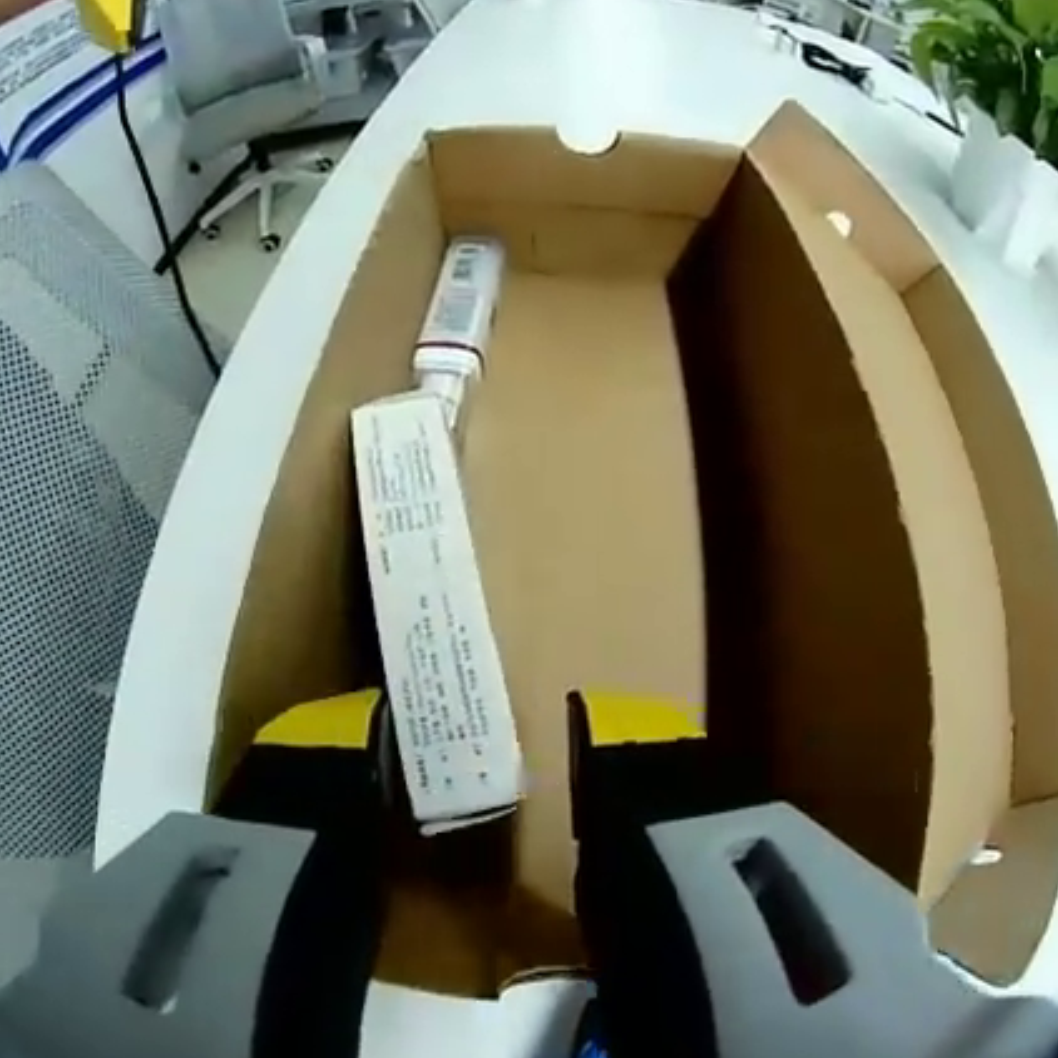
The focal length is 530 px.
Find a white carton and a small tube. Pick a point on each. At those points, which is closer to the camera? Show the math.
White carton: pixel (437, 595), depth ~ 12.1 cm
Small tube: pixel (460, 299), depth ~ 22.8 cm
Compare the depths: 12.1 < 22.8
Answer: white carton
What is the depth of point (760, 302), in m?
0.187
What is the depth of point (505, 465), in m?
0.217
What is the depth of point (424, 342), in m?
0.216
